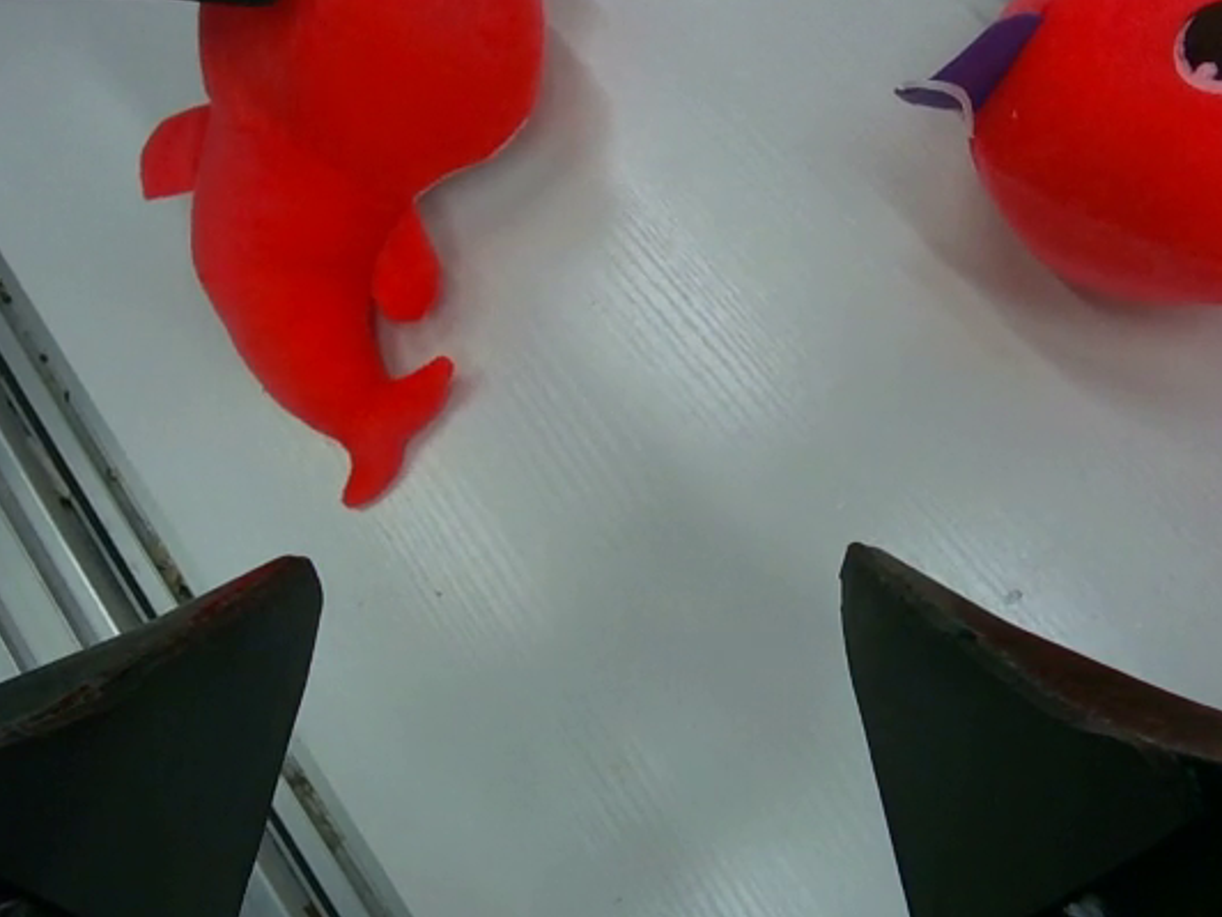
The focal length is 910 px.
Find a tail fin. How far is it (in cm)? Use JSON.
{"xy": [412, 401], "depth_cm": 33.8}
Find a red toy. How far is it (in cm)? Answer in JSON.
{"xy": [391, 67], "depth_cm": 28.7}
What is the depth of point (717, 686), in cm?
31.4
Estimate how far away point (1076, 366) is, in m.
0.303
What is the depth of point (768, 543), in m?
0.317
